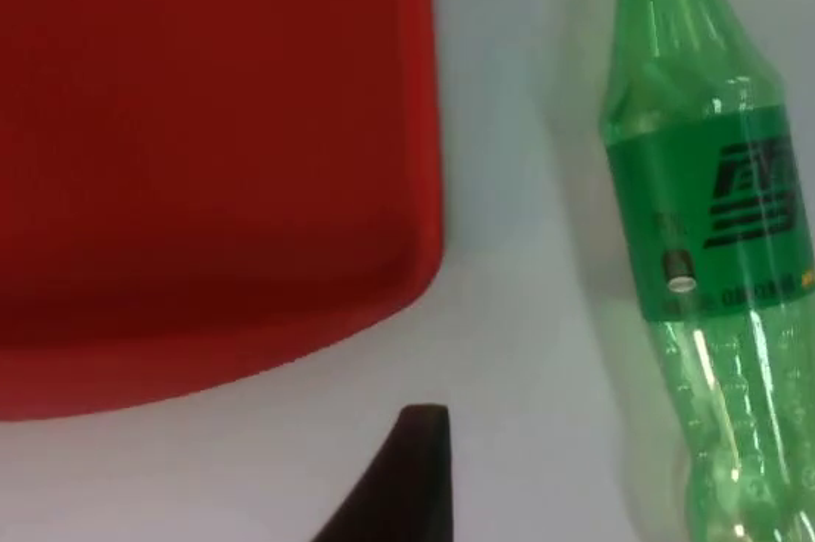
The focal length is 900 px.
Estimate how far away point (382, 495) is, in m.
0.09
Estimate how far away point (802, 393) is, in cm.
29.2
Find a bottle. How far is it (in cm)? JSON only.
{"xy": [696, 127], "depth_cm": 27.9}
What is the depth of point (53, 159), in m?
0.30
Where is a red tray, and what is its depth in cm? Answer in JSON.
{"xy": [221, 208], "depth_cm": 30.8}
